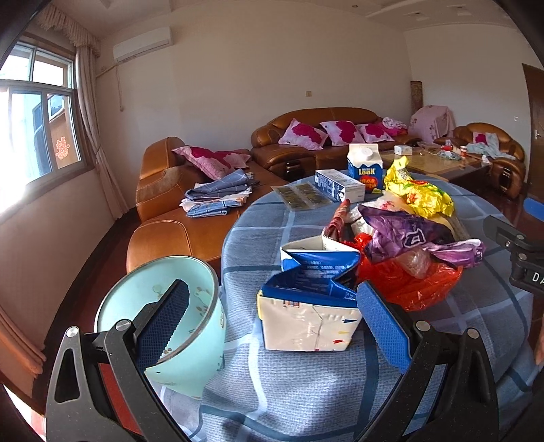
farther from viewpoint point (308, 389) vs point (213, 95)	point (213, 95)
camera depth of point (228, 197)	1005 mm
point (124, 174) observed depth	2192 mm
